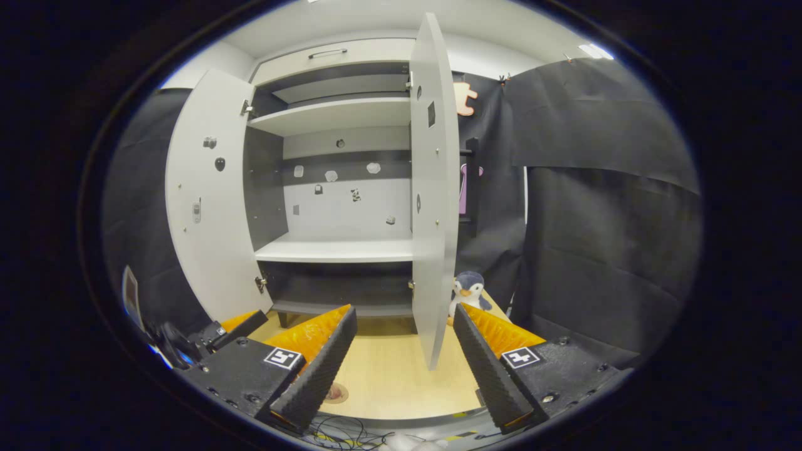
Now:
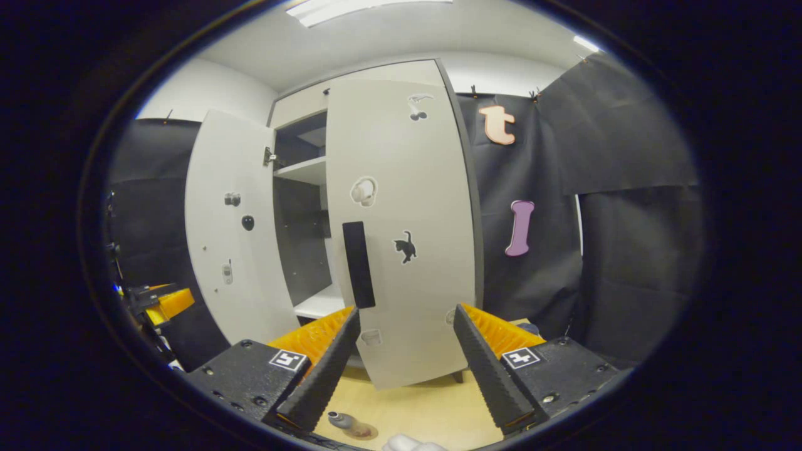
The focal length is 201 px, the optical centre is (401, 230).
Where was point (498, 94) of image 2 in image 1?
[467, 73]
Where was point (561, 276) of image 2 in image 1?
[505, 239]
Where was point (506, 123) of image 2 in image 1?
[468, 97]
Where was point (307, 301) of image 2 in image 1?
[266, 246]
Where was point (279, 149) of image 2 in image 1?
[255, 102]
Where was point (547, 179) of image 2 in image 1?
[499, 150]
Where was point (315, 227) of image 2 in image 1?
[276, 174]
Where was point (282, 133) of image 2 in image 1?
[260, 89]
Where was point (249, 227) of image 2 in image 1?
[220, 168]
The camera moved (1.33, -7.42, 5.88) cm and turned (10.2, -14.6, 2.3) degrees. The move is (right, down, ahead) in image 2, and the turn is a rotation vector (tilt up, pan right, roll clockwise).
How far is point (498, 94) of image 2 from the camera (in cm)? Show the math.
Same point in image 1: (467, 73)
Lens distortion: too large to triangulate
Depth ≈ 77.1 cm
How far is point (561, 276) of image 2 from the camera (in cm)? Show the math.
Same point in image 1: (505, 239)
Lens distortion: too large to triangulate
Depth ≈ 77.9 cm
